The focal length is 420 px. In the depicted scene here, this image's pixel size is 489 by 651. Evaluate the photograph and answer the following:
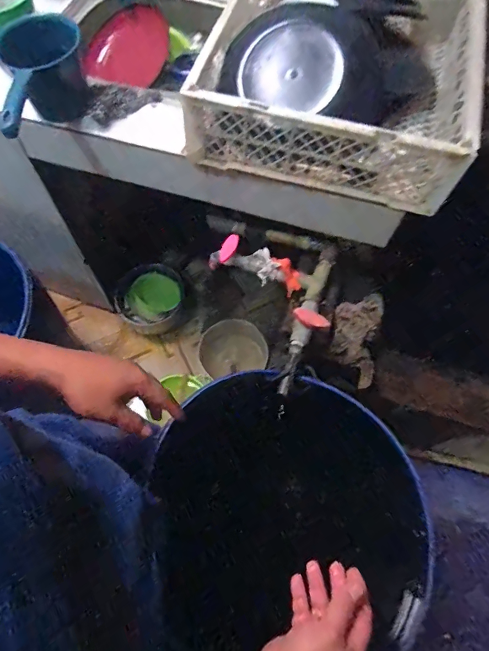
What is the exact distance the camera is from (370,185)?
2.092 ft

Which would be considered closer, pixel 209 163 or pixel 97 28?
pixel 209 163

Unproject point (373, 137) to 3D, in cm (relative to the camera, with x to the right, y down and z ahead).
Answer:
(17.4, -25.8, 56.0)

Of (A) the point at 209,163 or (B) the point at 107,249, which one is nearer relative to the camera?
(A) the point at 209,163

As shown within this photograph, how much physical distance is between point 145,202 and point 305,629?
1308 millimetres

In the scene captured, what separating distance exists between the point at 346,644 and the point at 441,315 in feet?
3.366

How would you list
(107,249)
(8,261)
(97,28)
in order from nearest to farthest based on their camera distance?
(97,28)
(8,261)
(107,249)

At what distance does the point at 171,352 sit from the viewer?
5.020ft

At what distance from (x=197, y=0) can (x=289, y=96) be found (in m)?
0.548

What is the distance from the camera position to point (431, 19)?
0.755 metres

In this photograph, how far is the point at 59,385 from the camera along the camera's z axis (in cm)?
41.7

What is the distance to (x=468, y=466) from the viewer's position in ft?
3.464

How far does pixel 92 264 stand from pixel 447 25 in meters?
1.279

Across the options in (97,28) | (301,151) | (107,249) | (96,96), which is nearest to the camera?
(301,151)

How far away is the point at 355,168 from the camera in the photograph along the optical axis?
616 millimetres

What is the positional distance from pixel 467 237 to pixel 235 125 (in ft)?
2.884

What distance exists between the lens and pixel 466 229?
3.915 feet

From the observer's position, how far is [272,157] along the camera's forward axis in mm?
640

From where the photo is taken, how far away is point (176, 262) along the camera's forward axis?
1.635 m

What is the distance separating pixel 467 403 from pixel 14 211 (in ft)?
4.406

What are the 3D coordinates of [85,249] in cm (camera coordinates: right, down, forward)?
(-58.9, -28.6, 148.0)

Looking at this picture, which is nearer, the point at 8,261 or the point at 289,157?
the point at 289,157

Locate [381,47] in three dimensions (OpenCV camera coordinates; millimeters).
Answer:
(237, -488, 703)
